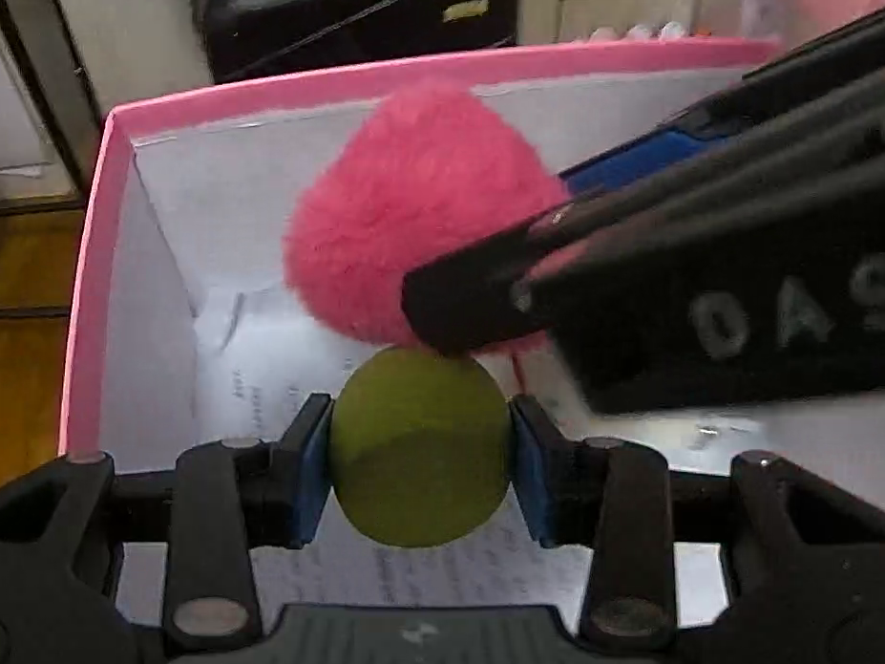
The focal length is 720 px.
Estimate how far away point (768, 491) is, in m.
0.085
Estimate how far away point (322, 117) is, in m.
0.195
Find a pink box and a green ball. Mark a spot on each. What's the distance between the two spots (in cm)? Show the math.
Pink box: pixel (91, 264), depth: about 15.1 cm
Green ball: pixel (419, 465), depth: about 12.7 cm
Offset in the image plane: about 8.3 cm
Depth offset = 15.1 - 12.7 = 2.4 cm
Total distance = sqrt(offset in the image plane^2 + depth offset^2) = sqrt(8.3^2 + 2.4^2) = 8.6 cm
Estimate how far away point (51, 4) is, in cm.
88.3
